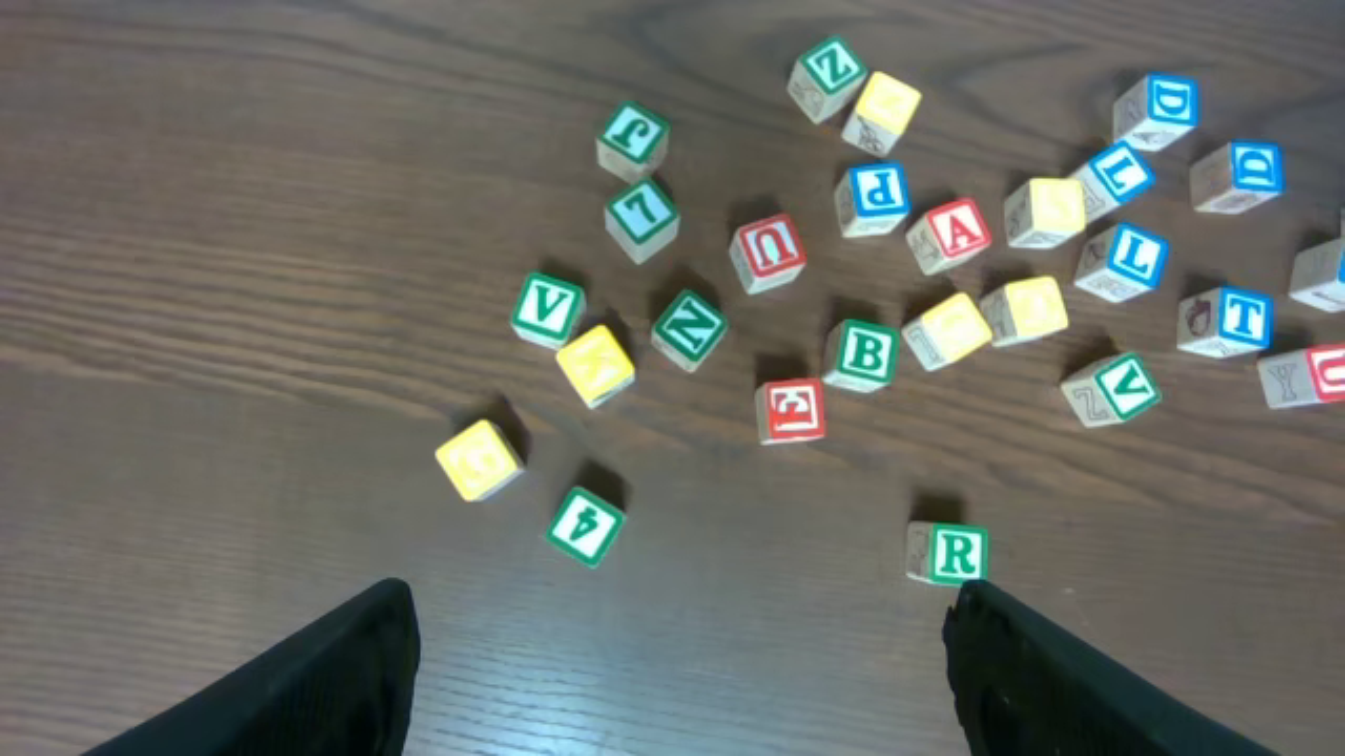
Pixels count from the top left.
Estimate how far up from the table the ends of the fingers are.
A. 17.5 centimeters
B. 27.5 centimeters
B
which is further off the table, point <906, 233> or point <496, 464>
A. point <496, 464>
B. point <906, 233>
A
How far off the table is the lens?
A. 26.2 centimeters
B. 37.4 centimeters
B
